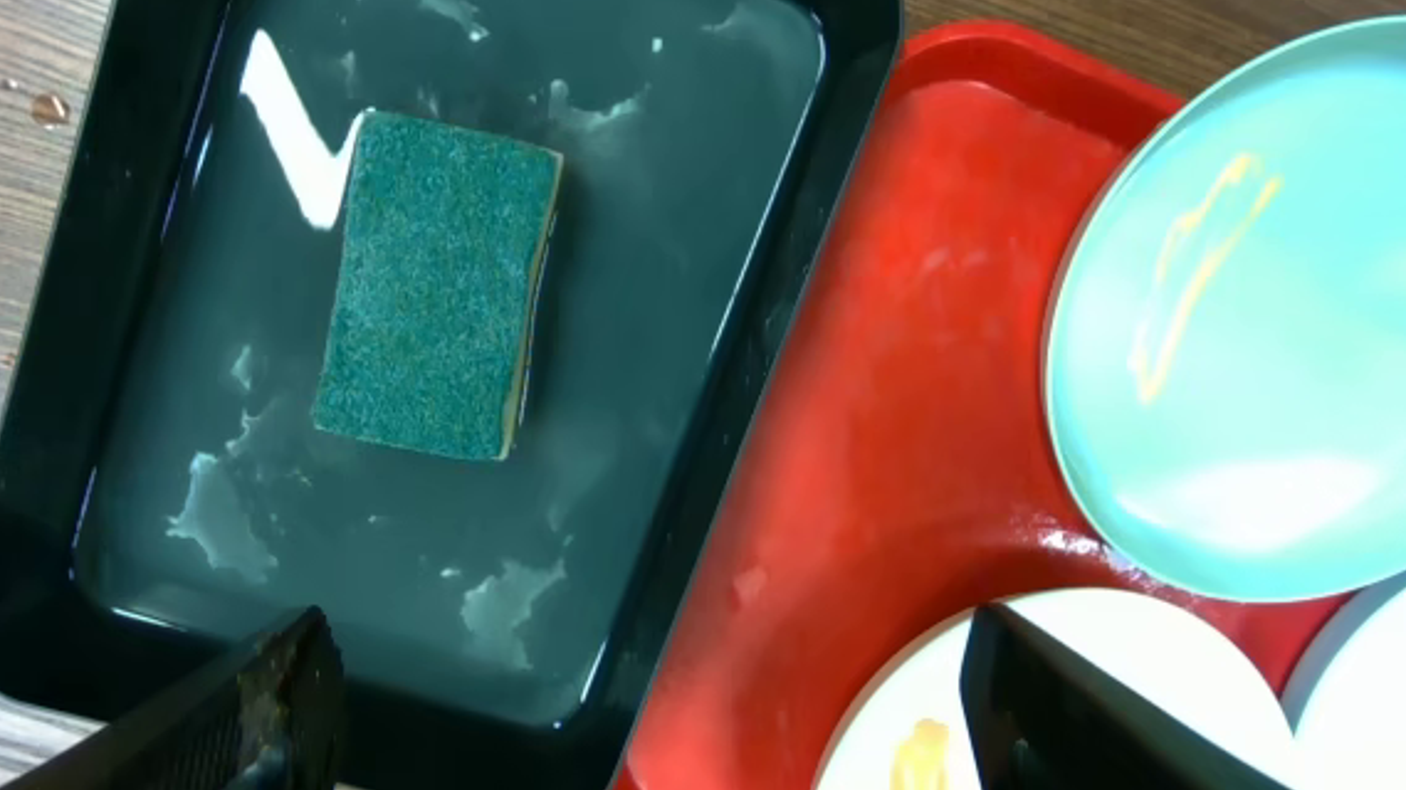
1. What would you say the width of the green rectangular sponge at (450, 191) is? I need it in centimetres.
About 5.3cm
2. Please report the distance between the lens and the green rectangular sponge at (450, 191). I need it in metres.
About 0.215m
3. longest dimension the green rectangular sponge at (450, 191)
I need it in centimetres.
About 8.9cm
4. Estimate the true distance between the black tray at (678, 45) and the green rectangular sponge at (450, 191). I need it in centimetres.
About 8.4cm
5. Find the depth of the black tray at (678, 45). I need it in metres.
About 0.242m
